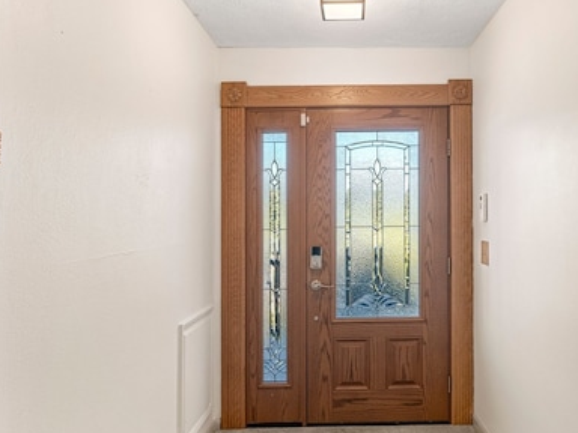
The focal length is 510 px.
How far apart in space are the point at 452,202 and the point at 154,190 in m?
2.00

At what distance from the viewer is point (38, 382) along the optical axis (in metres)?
1.52

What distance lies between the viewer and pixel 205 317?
3.32m

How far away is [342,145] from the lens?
3614 millimetres

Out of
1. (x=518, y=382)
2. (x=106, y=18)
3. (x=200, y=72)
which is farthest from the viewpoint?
(x=200, y=72)

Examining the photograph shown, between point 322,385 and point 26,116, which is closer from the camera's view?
point 26,116

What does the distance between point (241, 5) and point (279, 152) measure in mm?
1009

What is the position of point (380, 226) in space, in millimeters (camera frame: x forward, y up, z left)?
(3559, -70, -645)

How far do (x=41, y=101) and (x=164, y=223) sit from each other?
1.10 meters

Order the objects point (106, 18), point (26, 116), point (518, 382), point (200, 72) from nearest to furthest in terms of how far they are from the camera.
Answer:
1. point (26, 116)
2. point (106, 18)
3. point (518, 382)
4. point (200, 72)

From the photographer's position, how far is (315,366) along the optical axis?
3.56 metres

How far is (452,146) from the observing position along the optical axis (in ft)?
11.4

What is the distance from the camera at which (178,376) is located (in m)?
2.78

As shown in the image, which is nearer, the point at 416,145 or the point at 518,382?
the point at 518,382

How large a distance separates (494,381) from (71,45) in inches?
106

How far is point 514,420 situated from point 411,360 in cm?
102

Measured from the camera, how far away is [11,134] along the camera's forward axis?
4.79ft

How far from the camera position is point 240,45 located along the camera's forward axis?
3.66 metres

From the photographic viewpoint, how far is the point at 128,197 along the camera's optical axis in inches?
86.3

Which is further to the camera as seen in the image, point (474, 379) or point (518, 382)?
point (474, 379)

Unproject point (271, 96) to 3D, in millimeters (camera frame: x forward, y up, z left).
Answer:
(3628, 819, 105)

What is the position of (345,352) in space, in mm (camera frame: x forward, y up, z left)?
(3553, -960, -402)

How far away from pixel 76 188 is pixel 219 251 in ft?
6.24
